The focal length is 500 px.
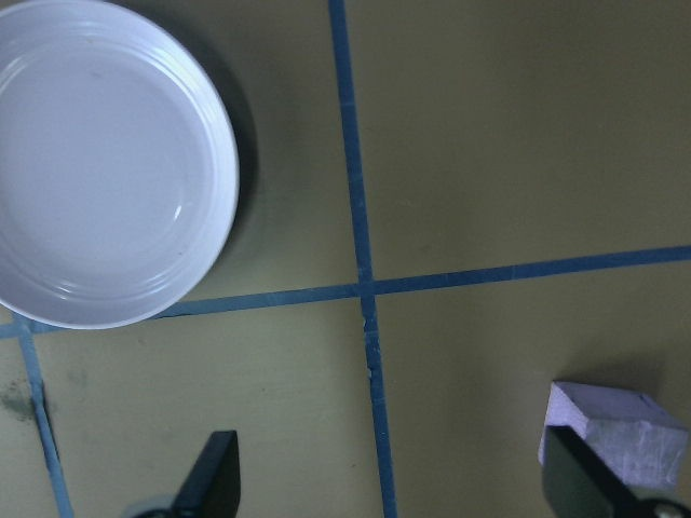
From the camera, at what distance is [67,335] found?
1.139 ft

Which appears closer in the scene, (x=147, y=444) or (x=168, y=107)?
(x=168, y=107)

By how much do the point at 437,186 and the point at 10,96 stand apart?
277 millimetres

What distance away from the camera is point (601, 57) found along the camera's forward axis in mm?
310

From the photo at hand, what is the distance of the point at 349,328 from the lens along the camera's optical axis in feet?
1.123

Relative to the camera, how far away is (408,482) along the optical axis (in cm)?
36.2

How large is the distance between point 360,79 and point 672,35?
0.195m

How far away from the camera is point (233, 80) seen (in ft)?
1.038

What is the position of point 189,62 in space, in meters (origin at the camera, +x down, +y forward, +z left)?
(-0.112, 0.289, 0.094)

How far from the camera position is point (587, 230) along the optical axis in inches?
12.91

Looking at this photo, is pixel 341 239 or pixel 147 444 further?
pixel 147 444

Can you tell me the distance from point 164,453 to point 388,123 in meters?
0.281

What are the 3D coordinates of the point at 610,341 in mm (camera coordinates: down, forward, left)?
(59, 340, -177)

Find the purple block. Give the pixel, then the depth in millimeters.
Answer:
[617,426], 290 millimeters

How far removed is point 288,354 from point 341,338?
0.039 metres

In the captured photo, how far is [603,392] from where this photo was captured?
33.4 centimetres

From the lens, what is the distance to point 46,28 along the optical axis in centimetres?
29.6

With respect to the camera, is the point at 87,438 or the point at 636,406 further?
the point at 87,438
